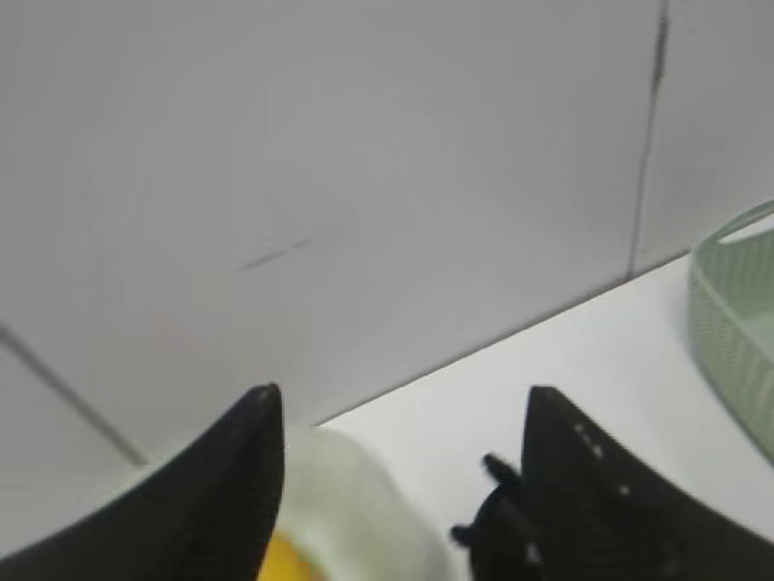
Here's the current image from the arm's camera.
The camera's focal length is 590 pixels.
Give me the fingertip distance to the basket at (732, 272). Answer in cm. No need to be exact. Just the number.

38

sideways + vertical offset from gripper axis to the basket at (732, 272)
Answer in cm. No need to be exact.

23 right; 8 down

